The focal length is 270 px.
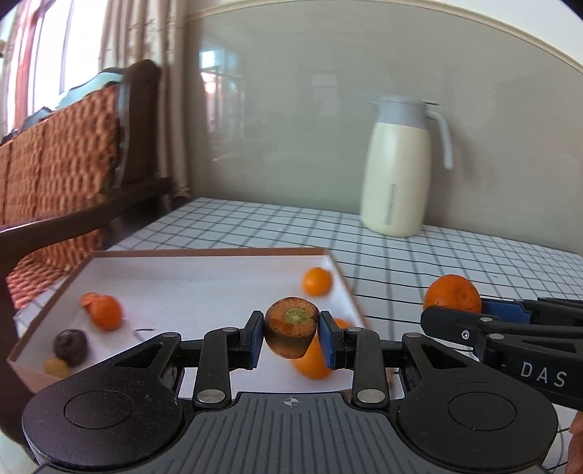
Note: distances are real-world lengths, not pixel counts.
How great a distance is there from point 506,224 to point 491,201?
80 mm

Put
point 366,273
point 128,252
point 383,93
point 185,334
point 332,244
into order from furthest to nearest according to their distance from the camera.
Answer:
1. point 383,93
2. point 332,244
3. point 366,273
4. point 128,252
5. point 185,334

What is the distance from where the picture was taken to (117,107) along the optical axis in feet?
1.628

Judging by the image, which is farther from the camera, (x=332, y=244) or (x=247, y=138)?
(x=247, y=138)

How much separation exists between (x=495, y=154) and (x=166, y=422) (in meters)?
0.728

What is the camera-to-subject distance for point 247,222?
54.6 centimetres

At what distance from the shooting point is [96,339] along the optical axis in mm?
228

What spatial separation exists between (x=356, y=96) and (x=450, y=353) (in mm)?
605

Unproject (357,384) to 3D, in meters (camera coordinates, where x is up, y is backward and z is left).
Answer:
(-0.035, -0.066, -0.018)

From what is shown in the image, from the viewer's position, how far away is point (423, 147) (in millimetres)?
437

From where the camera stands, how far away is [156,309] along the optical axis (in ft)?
0.934

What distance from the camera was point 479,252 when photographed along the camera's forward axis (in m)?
0.457

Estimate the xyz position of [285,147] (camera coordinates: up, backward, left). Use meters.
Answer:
(0.256, -0.626, 0.016)

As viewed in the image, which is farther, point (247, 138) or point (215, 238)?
point (247, 138)

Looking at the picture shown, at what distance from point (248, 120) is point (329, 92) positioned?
0.212m

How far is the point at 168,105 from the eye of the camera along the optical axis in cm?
59.7

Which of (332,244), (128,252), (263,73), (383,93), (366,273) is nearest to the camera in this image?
(128,252)

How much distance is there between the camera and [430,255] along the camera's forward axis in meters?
0.441

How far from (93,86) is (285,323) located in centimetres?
89.4

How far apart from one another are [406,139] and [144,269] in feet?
1.550

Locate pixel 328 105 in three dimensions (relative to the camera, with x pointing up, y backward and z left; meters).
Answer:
(0.339, -0.558, -0.085)

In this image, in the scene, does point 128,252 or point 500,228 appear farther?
point 500,228

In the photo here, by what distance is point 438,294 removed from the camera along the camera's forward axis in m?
0.153
